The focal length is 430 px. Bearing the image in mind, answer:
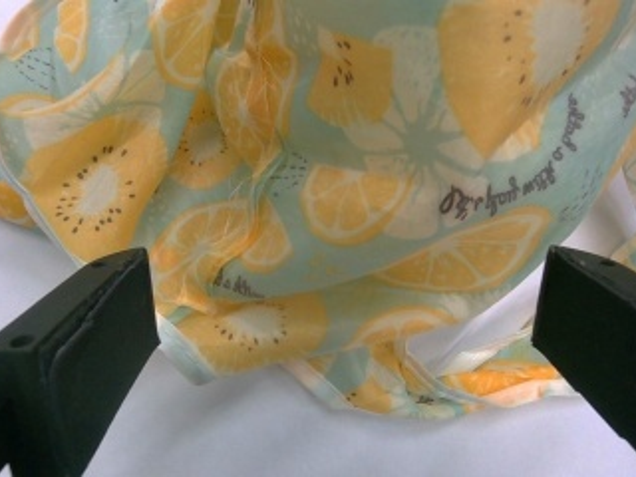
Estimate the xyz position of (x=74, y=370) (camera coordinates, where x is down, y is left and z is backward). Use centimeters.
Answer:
(2.0, 3.7, -6.3)

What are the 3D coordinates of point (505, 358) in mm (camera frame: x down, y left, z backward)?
(51, -80, -187)

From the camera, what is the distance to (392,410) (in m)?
0.169

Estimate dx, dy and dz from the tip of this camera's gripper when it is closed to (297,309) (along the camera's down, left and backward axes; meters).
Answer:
(0.012, 0.011, -0.009)

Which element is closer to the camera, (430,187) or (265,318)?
(430,187)

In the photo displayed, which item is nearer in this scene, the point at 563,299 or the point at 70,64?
the point at 563,299

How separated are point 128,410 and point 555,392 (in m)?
0.178

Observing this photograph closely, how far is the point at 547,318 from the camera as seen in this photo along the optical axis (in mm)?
88

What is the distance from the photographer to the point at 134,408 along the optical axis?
14.9cm

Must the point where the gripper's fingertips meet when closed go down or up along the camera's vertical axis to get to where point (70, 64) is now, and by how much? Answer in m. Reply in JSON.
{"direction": "up", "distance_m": 0.056}

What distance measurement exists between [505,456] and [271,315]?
5.08 inches

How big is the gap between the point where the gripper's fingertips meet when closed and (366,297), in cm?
1.2

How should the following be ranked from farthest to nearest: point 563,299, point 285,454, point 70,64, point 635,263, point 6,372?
point 635,263 → point 285,454 → point 70,64 → point 563,299 → point 6,372

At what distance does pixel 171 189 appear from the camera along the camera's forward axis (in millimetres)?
165

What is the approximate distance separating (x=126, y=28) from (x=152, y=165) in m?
0.040

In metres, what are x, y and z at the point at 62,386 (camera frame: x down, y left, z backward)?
(0.021, 0.037, -0.060)

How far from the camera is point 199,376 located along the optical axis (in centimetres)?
13.0

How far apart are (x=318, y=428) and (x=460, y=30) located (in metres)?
0.143

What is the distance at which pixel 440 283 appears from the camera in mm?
110

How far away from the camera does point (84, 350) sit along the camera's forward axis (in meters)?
0.066

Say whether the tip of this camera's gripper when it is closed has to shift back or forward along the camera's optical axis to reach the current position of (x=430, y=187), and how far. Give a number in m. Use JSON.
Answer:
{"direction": "back", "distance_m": 0.023}

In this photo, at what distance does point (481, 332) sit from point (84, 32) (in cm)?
18.8

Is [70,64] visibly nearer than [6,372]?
No

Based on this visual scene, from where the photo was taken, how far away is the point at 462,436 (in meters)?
0.180

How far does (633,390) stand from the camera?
67mm

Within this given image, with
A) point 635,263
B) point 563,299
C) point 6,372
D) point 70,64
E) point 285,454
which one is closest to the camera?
point 6,372

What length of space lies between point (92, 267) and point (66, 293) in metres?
0.012
